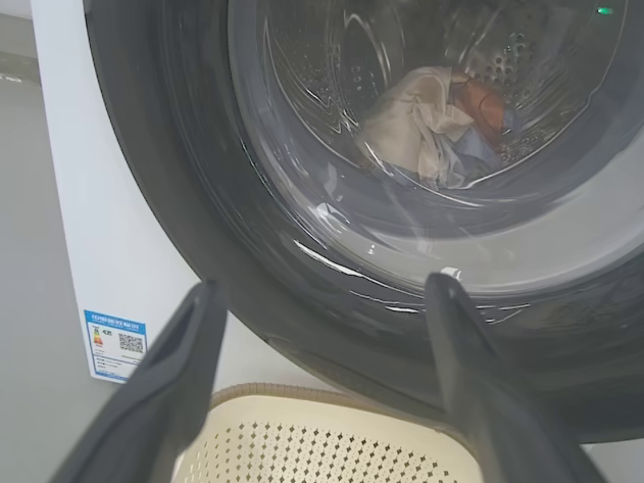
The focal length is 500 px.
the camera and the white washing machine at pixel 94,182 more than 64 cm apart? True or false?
False.
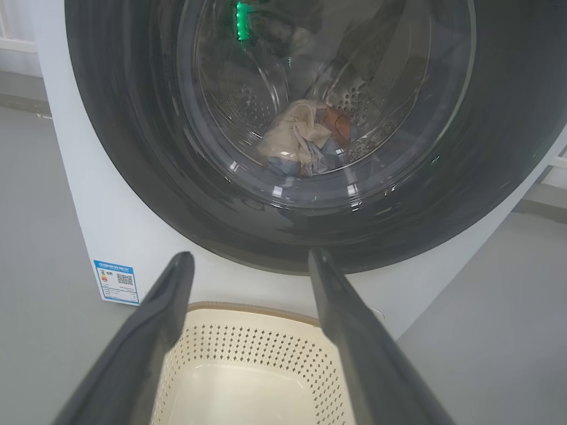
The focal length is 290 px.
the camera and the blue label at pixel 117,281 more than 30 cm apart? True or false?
True.
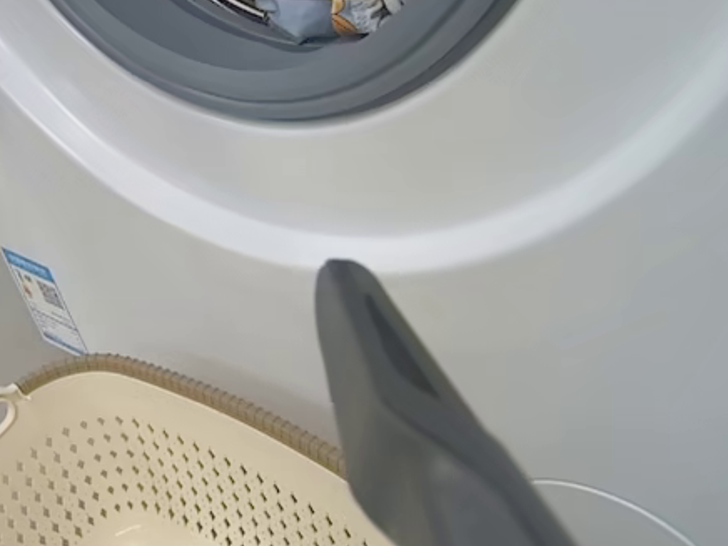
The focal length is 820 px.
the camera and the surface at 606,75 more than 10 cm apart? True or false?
True.
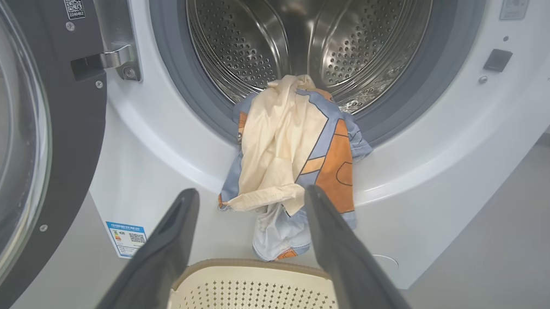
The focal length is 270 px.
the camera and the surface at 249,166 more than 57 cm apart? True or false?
False.
